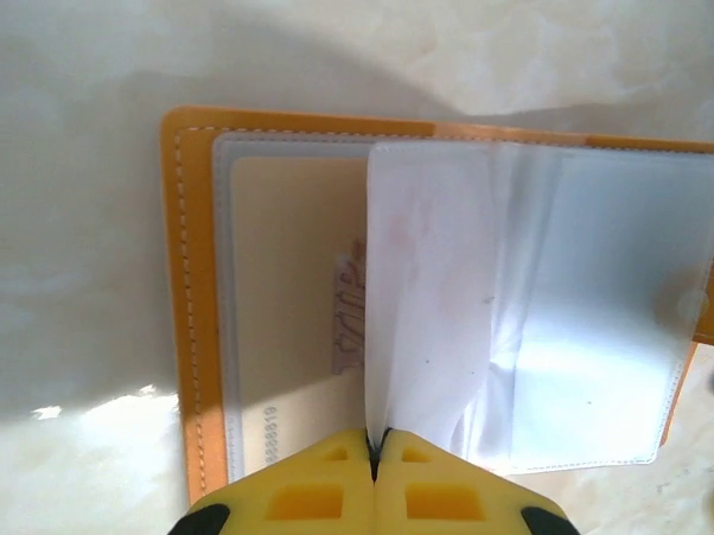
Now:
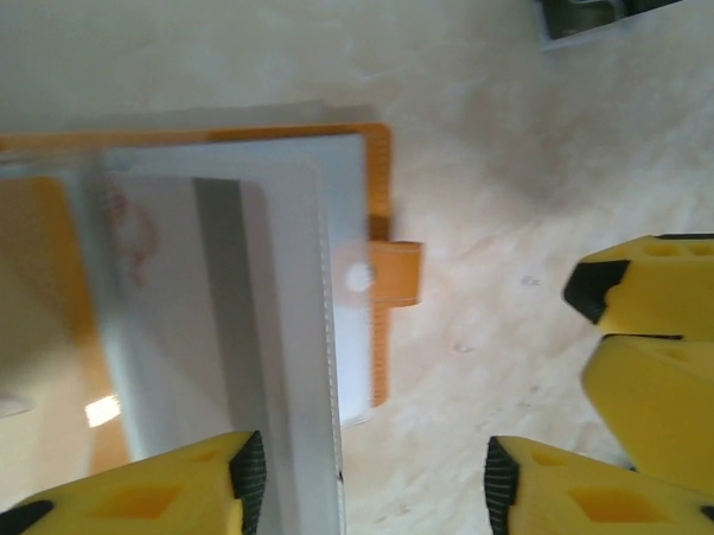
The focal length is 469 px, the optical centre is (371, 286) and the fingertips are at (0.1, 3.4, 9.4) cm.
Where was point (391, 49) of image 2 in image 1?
[656, 60]
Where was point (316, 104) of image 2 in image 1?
[571, 116]
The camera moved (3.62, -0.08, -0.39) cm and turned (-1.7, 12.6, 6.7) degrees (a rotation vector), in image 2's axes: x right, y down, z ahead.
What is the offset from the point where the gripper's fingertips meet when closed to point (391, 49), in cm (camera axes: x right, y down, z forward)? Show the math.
Match in image 1: (656, 60)
Lens distortion: small
Without the rotation = (656, 60) rotated by (1.7, -12.6, -6.7) degrees = (507, 41)
Shift in x = 507 - 391 = 116 px
Pixels from centre = 507 - 371 = 136 px
Depth = (focal length * move right - pixels from centre * move ahead) / shift = (469 * 3.62 - 136 * (-0.39)) / 116 = (1697.78 - (-53.04)) / 116 = 1750.82 / 116 = 15.1 cm
Right of the camera = (x - centre x) * depth / focal length = (391 - 371) * 15.1 / 469 = 0.6 cm
Down from the camera = (y - centre y) * depth / focal length = (49 - 286) * 15.1 / 469 = -7.6 cm
Offset = (right, down, depth) - fingertips = (0.6, -7.6, 15.1) - (0.1, 3.4, 9.4) = (0.5, -11.0, 5.7) cm
Between the fingers? no
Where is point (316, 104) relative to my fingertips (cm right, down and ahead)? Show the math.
Match in image 1: (571, 116)
Lens distortion: small
Without the rotation = (571, 116) rotated by (1.7, -12.6, -6.7) degrees = (439, 96)
Shift in x = 439 - 316 = 123 px
Pixels from centre = 439 - 371 = 68 px
Depth = (focal length * move right - pixels from centre * move ahead) / shift = (469 * 3.62 - 68 * (-0.39)) / 123 = (1697.78 - (-26.52)) / 123 = 1724.3 / 123 = 14.0 cm
Right of the camera = (x - centre x) * depth / focal length = (316 - 371) * 14.0 / 469 = -1.6 cm
Down from the camera = (y - centre y) * depth / focal length = (104 - 286) * 14.0 / 469 = -5.4 cm
Offset = (right, down, depth) - fingertips = (-1.6, -5.4, 14.0) - (0.1, 3.4, 9.4) = (-1.7, -8.8, 4.6) cm
Between the fingers? no
